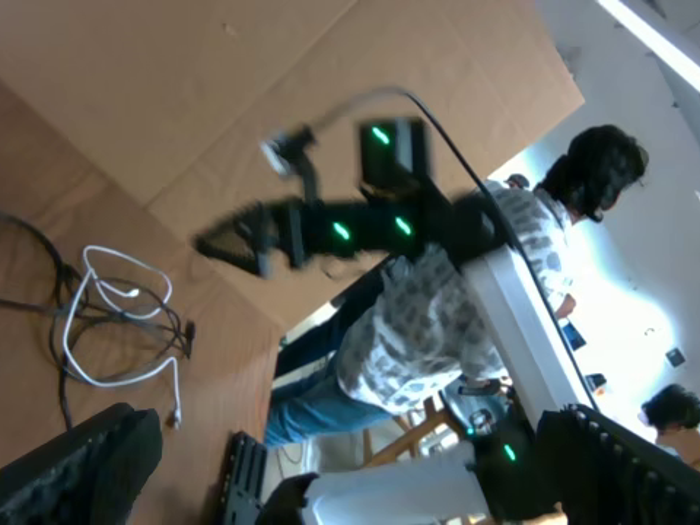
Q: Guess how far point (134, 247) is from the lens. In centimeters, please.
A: 84.0
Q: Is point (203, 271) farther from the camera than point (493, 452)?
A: yes
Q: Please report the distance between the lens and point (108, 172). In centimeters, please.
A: 90.1
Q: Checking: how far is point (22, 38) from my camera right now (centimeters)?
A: 78.9
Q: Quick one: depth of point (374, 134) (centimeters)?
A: 42.6
